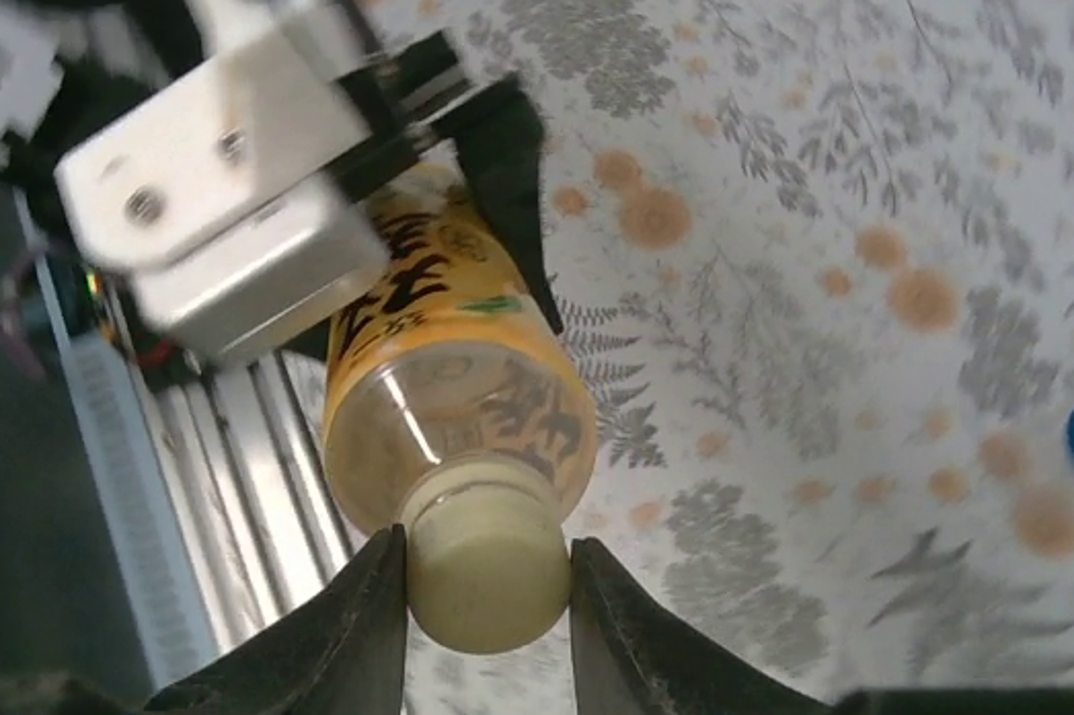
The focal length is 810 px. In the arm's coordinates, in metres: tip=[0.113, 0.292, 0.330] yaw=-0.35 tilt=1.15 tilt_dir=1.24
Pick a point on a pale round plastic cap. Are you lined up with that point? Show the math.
Pale round plastic cap: at (483, 572)
Spot straight below the gripper: (491, 548)
Gap right in the image ≈ -0.001 m
Gap up in the image ≈ -0.006 m
Image right, in the arm's axes = (cos(yaw), sin(yaw)) = (cos(-0.35), sin(-0.35)) = (0.939, -0.343)
Image up, in the arm's axes = (-sin(yaw), cos(yaw)) = (0.343, 0.939)
Move = gap right * image right + gap up * image up = -0.001 * (0.939, -0.343) + (-0.006) * (0.343, 0.939) = (-0.003, -0.005) m
Target = tip + move = (0.113, 0.292) + (-0.003, -0.005) = (0.110, 0.287) m
Length of the move = sqrt((-0.003)^2 + (-0.005)^2) = 0.006 m
Lined up (within 0.02 m)? 0.006 < 0.02, so yes
